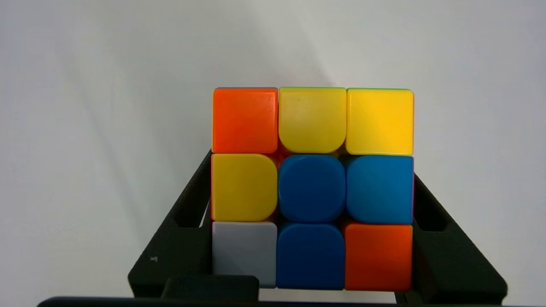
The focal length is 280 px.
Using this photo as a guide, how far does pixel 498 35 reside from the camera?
172mm

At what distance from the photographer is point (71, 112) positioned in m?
0.171

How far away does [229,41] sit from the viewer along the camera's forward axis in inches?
6.80

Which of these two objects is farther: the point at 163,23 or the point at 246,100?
the point at 163,23

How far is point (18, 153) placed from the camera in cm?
16.9

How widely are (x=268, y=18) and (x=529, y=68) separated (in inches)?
6.53

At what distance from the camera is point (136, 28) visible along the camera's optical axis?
174 millimetres

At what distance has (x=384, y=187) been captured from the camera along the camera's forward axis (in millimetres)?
84

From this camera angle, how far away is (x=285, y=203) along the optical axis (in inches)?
3.34

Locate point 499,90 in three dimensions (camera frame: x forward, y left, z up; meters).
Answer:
(0.170, -0.141, 0.040)

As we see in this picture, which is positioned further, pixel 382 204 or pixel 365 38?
pixel 365 38

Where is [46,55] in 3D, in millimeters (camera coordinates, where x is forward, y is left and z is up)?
(173, 144, 63)

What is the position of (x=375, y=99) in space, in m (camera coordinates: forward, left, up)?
(0.084, -0.031, 0.017)

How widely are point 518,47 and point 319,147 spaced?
0.579 feet

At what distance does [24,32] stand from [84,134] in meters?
0.077

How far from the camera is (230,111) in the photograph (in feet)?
0.281

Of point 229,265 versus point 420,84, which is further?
point 420,84

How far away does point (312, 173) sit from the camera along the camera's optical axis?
84mm

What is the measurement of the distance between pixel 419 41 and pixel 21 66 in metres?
0.250

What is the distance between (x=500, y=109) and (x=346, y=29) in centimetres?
10.8

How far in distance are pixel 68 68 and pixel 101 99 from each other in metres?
0.030
